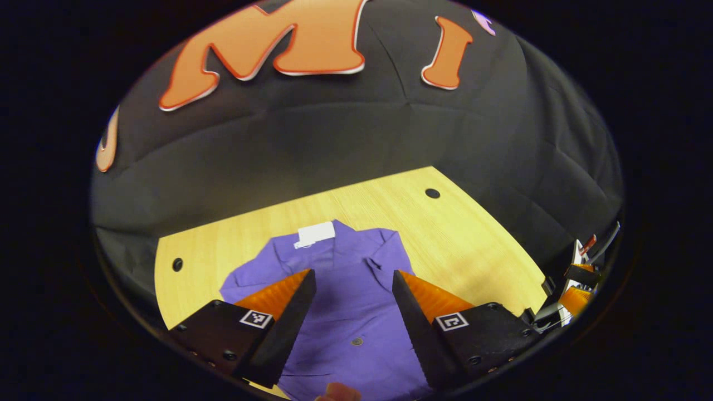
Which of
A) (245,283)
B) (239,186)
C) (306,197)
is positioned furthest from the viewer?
(306,197)

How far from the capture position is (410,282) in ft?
0.408

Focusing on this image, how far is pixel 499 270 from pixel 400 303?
46.6 cm

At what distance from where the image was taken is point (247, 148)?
1.062 feet

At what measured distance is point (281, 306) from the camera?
8.6 centimetres

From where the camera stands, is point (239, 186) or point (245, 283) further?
point (239, 186)

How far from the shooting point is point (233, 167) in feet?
1.124

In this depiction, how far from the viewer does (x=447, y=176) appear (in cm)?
73.2

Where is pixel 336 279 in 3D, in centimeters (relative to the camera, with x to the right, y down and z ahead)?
(-4.2, 18.4, 35.8)

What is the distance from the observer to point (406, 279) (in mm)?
131

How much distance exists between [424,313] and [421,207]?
1.641 ft

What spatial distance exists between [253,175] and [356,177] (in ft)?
1.055

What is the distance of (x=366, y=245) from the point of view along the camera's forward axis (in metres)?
0.429

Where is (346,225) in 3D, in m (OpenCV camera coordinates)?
(-0.026, 0.063, 0.470)

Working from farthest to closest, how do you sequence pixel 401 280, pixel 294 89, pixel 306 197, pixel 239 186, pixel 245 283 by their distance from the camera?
1. pixel 306 197
2. pixel 239 186
3. pixel 245 283
4. pixel 294 89
5. pixel 401 280

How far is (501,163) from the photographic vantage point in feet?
1.754

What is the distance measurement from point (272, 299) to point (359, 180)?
54.2cm

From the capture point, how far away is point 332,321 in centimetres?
27.8

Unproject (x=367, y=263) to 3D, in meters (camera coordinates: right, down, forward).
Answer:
(0.027, 0.153, 0.390)

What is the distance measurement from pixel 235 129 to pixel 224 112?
0.054m

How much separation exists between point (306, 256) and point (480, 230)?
524 mm

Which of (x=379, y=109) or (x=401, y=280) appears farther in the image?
(x=379, y=109)

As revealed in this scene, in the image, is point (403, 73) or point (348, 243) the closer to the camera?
point (403, 73)
